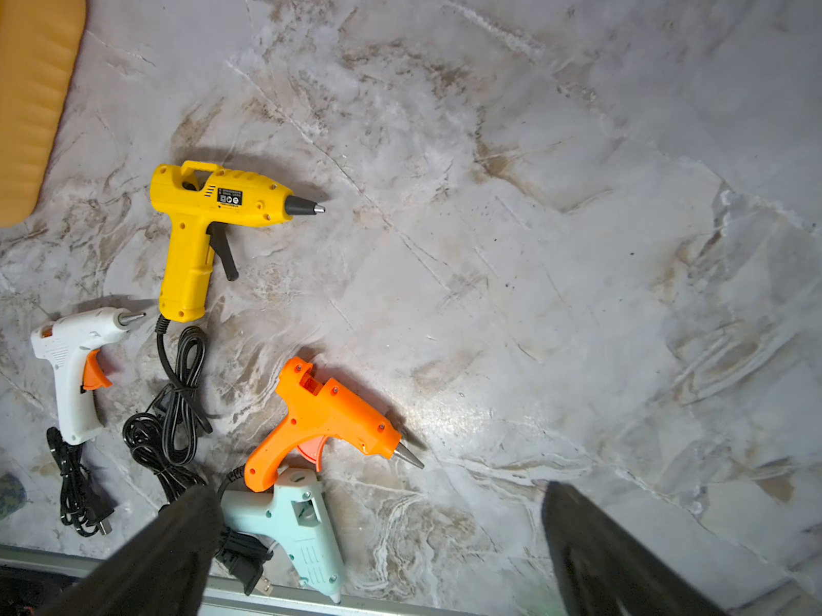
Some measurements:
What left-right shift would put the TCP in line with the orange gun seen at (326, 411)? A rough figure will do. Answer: 0.04 m to the left
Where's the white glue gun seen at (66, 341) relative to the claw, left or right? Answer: left
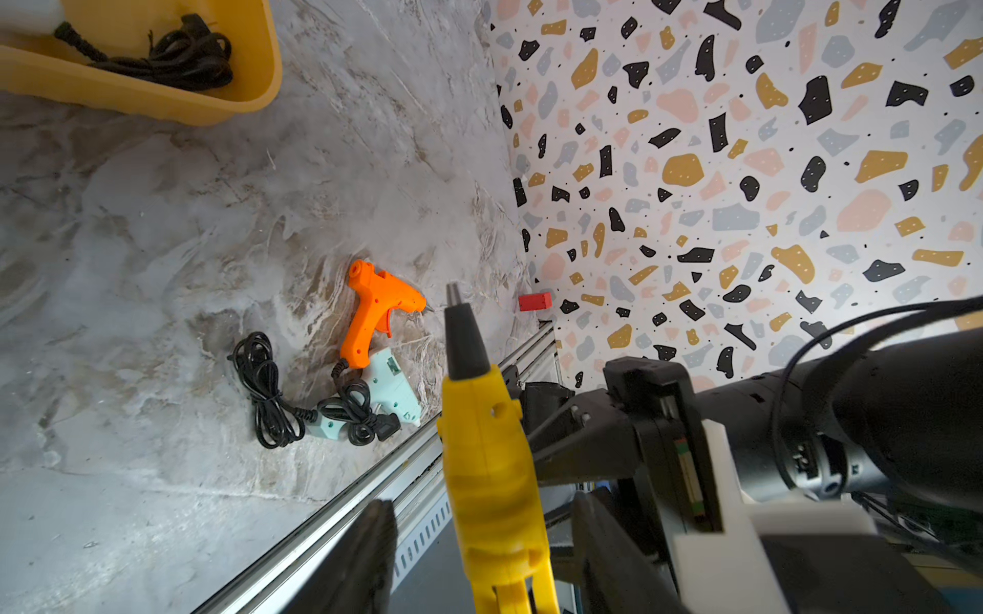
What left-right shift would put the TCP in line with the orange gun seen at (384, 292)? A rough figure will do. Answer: 0.11 m to the left
